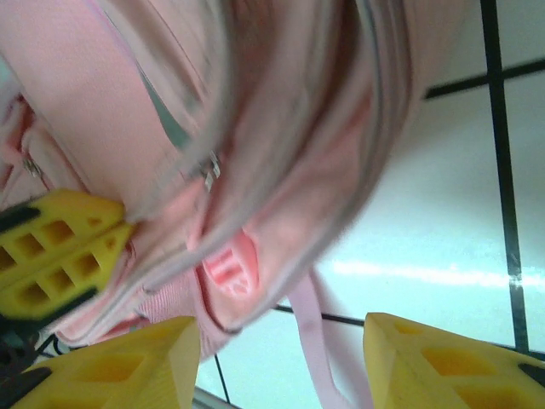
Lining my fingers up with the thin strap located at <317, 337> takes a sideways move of 2.3 cm to the right.
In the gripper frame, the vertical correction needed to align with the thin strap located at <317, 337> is 7.7 cm down.
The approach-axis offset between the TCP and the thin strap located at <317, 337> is 6.8 cm.
